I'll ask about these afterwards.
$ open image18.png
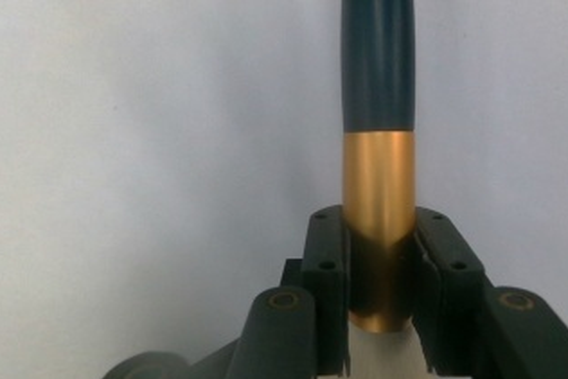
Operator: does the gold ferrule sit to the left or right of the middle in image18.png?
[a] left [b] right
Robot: b
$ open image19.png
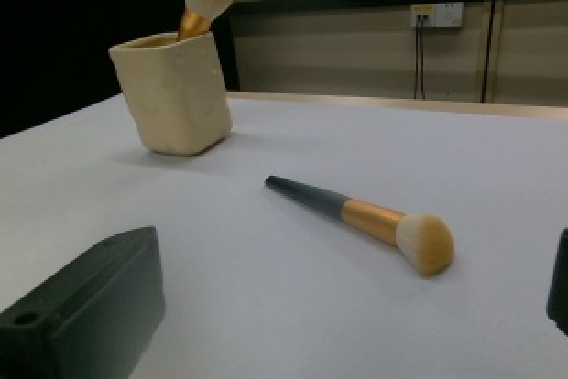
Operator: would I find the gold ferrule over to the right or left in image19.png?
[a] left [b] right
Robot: b
